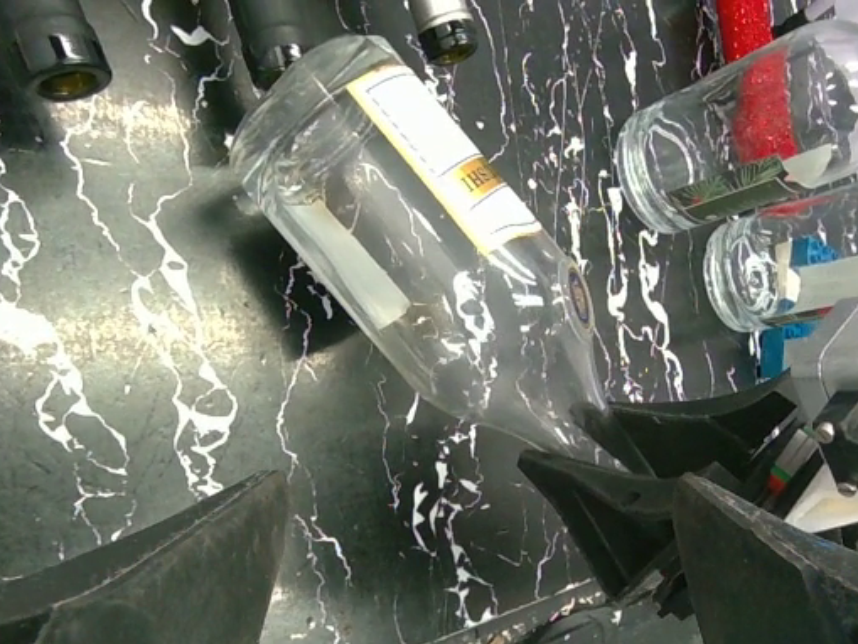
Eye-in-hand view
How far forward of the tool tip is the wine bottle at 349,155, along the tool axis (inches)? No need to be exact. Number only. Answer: 6
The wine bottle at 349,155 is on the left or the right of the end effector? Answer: left
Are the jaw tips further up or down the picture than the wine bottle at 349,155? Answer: down
